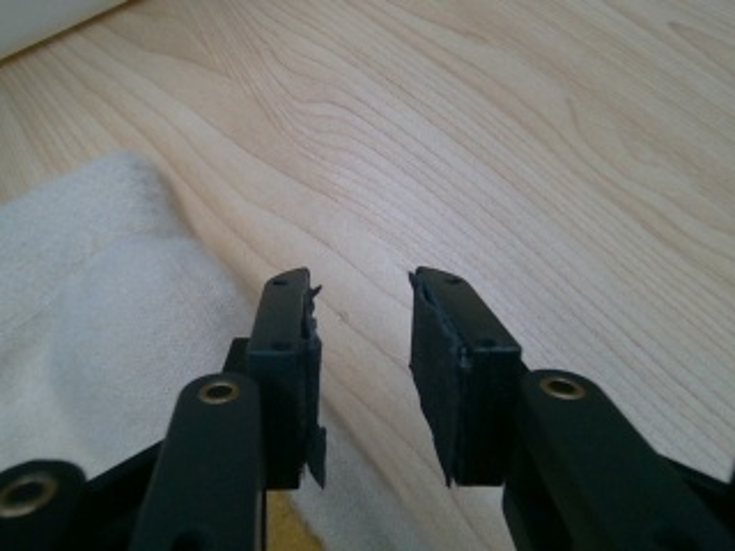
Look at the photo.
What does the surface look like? It is a pale surface with a wood-grain pattern.
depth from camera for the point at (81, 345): About 13.9 centimetres.
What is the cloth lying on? a light wood-grain surface
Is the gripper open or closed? open
